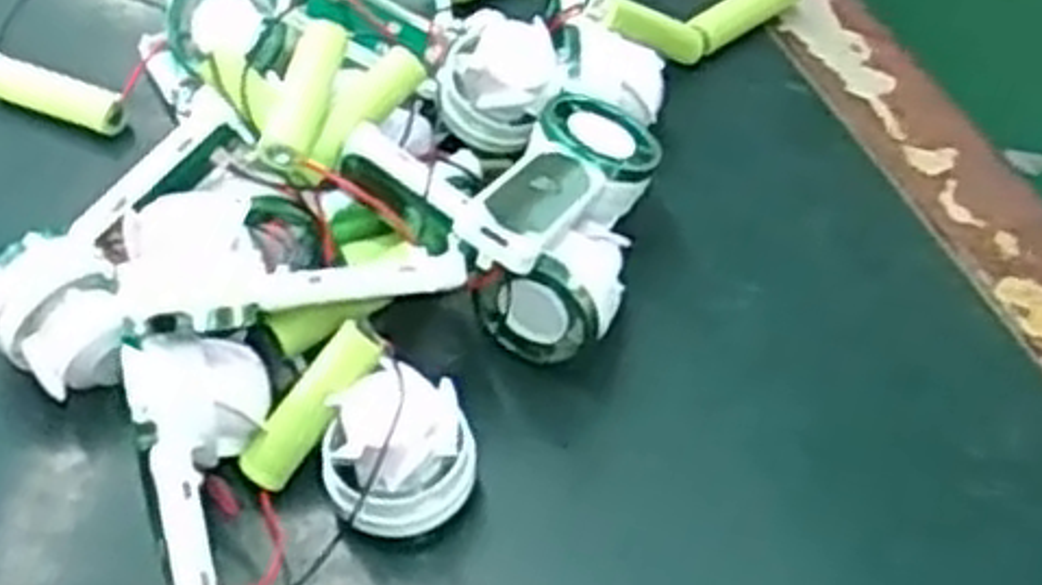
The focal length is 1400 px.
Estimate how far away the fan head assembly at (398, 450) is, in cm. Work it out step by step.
Edges: (393, 359), (395, 542)
Actual size ≈ 5.0 cm
Size in the image = sqrt((395 - 393)^2 + (542 - 359)^2) = 183 px
Distance from the camera = focal length * actual size / size in the image = 1400 * 5.0 / 183 = 38.3 cm
